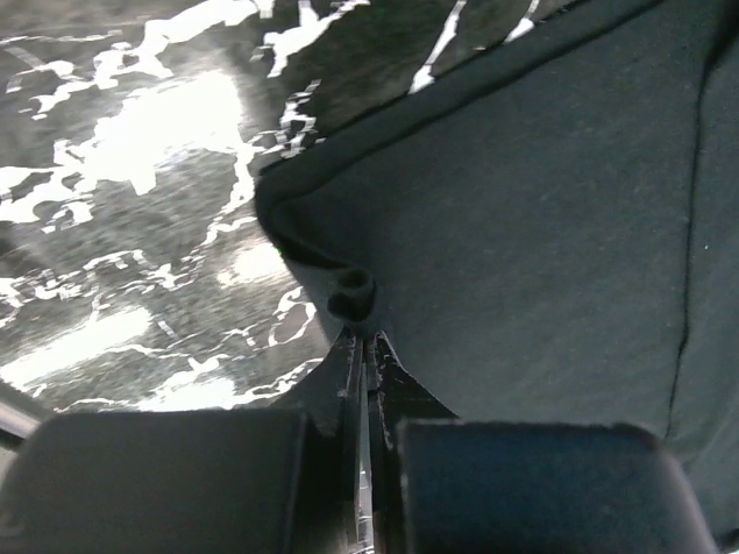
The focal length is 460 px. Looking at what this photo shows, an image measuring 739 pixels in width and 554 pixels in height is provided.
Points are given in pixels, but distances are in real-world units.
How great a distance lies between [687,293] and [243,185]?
238mm

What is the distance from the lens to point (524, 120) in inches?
6.45

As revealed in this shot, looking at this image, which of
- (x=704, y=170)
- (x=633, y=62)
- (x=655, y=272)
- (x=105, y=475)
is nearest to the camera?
(x=105, y=475)

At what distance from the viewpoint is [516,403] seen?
28.5cm

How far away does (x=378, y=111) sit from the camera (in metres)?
0.153

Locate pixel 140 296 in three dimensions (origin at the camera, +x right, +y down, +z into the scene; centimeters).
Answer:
(-9.5, 0.8, 18.8)

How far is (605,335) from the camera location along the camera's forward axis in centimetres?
25.7

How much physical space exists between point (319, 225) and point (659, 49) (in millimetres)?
134

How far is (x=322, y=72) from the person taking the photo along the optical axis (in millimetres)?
142

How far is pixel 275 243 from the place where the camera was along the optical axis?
178 mm

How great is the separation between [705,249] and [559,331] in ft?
0.267

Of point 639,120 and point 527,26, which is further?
point 639,120

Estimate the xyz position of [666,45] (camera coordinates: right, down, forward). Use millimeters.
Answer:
(102, -79, 154)

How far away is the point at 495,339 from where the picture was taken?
9.56 inches

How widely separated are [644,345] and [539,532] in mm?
286

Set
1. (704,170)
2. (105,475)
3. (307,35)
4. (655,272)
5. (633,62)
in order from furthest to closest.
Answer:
(655,272) → (704,170) → (633,62) → (307,35) → (105,475)

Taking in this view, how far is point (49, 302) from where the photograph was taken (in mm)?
182

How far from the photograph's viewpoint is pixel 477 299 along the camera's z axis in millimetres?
221

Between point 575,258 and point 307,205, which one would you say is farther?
point 575,258

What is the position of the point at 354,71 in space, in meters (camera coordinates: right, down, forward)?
(-0.005, -0.065, 0.143)

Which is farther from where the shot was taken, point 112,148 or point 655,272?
point 655,272

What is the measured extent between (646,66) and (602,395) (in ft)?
0.712

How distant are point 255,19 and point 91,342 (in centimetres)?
15.5
